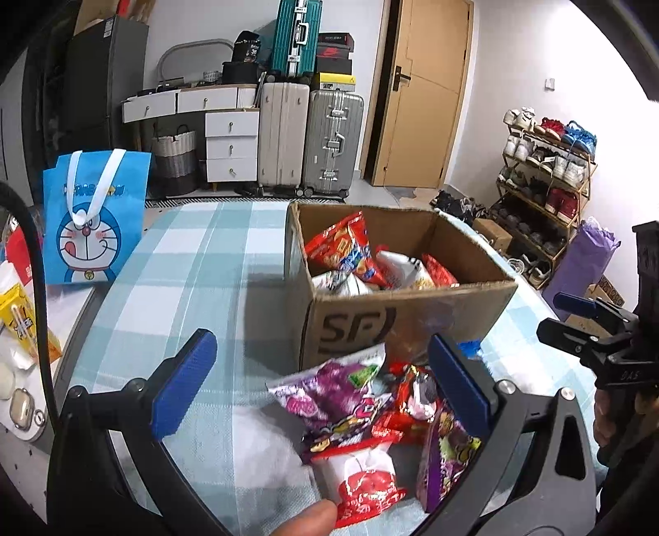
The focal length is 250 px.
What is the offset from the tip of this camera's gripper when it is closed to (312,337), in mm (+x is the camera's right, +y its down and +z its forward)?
(-7, 31, 79)

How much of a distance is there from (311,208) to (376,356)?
0.718ft

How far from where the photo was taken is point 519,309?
0.395 metres

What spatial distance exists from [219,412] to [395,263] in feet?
0.927

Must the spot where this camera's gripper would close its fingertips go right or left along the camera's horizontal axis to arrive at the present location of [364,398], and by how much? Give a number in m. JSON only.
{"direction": "right", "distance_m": 0.038}

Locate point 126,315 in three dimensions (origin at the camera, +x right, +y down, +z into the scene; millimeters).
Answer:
(-298, 84, 296)

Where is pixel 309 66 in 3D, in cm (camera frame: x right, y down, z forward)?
(-10.8, -165.0, 170.7)

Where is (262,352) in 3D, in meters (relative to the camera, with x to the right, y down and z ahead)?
(-0.074, 0.115, 0.298)

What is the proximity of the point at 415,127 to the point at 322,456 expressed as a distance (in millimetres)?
3297

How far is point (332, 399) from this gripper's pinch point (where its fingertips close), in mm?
113

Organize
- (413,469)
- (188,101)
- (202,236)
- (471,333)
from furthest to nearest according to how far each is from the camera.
(188,101) > (202,236) > (471,333) > (413,469)

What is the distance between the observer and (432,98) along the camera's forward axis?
2465 millimetres

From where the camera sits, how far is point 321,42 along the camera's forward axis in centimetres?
171.2

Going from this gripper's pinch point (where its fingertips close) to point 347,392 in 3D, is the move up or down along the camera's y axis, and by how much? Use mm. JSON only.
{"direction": "down", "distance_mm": 82}

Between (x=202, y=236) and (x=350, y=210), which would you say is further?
(x=202, y=236)

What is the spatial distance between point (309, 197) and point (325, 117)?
72.3cm

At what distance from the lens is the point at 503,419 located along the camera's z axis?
4.7 cm

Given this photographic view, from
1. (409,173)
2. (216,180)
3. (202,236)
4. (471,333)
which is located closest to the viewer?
(471,333)

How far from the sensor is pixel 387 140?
2.737 m

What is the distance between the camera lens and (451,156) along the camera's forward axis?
2958 millimetres

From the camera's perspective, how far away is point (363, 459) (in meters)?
0.175

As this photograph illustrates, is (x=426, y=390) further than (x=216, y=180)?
No

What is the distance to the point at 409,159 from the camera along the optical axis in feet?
9.538

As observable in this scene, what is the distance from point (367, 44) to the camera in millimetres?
2143

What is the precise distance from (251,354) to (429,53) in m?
3.470

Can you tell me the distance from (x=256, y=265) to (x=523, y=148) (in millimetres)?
2241

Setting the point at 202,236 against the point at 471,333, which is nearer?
the point at 471,333
